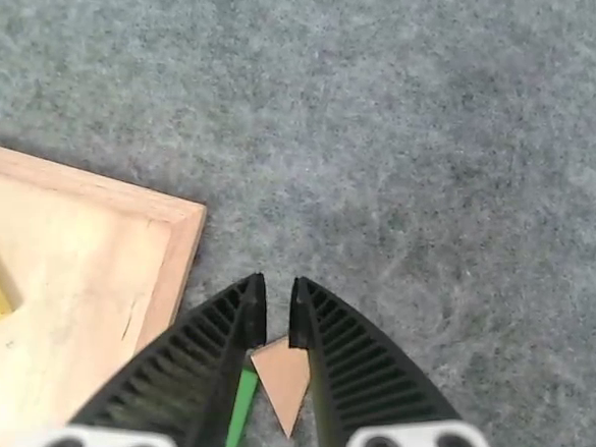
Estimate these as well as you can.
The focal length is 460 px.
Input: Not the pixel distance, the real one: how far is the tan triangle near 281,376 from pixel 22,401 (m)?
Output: 0.097m
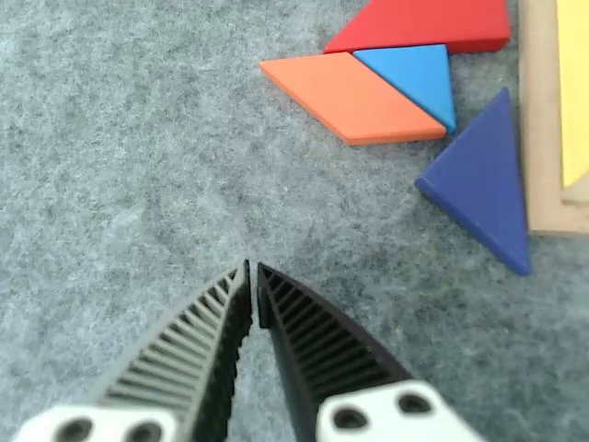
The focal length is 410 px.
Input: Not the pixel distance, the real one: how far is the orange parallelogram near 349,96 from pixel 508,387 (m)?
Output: 0.112m
